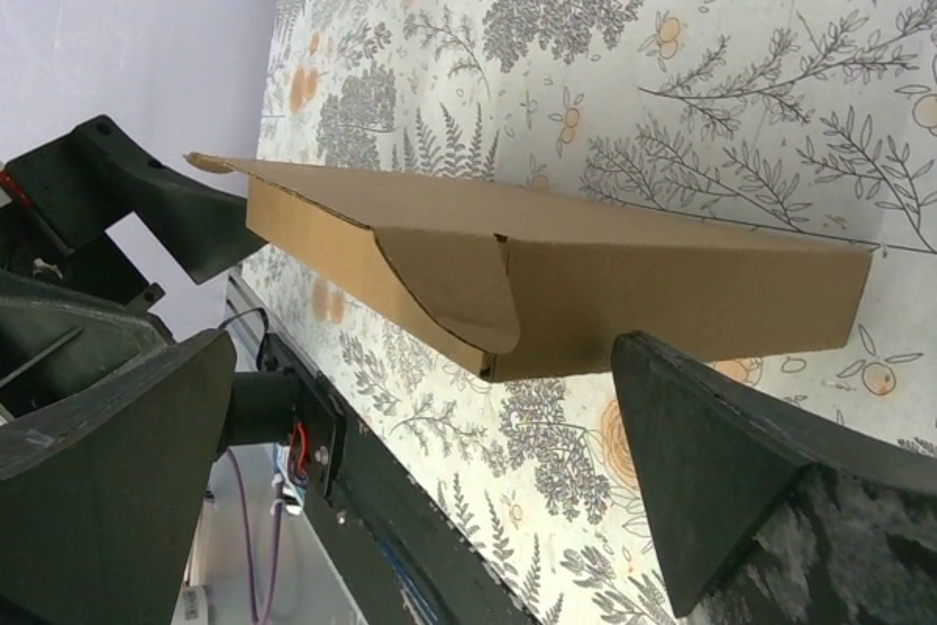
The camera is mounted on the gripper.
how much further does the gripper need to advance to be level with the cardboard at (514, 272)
8 millimeters

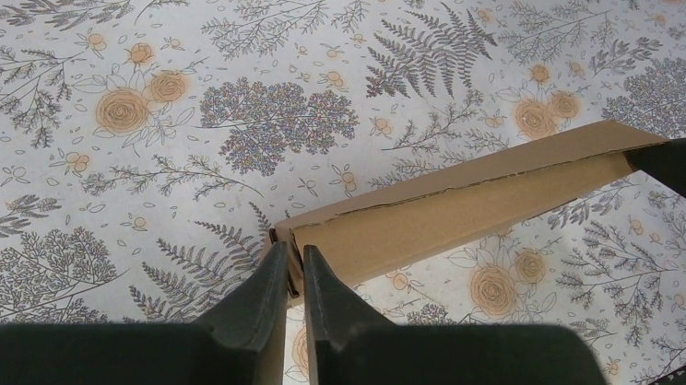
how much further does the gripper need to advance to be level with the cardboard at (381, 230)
18 millimeters

